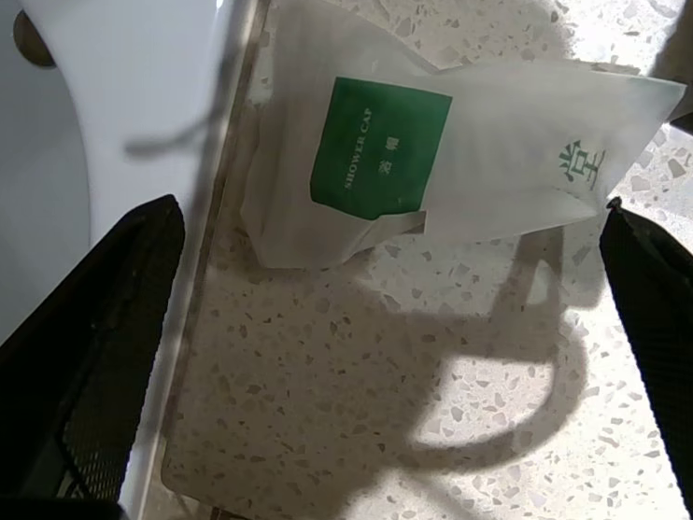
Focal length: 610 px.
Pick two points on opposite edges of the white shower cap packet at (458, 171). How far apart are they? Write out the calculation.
Actual size ≈ 8.4 cm
Opposite edges: (259, 124), (602, 205)
Size in the image = sqrt((602 - 259)^2 + (205 - 124)^2) = 352 px
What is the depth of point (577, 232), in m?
0.159
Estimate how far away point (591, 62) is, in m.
0.145
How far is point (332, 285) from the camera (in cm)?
17.5
